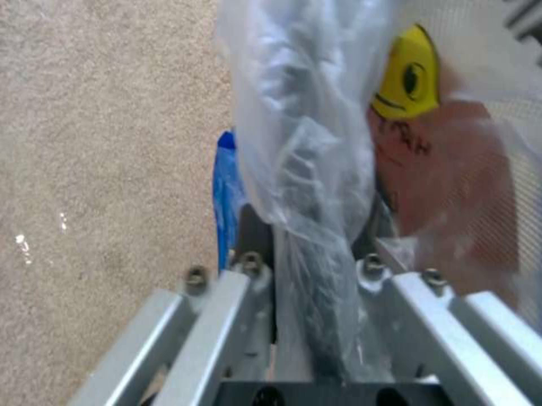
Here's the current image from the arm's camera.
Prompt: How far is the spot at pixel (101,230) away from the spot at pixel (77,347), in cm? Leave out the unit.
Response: 8.3

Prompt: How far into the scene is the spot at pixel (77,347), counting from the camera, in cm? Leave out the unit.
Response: 25.6

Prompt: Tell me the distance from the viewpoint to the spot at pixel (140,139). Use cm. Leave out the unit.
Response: 28.9

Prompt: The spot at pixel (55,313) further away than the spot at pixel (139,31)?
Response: no

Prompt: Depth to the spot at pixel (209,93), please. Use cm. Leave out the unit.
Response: 31.1

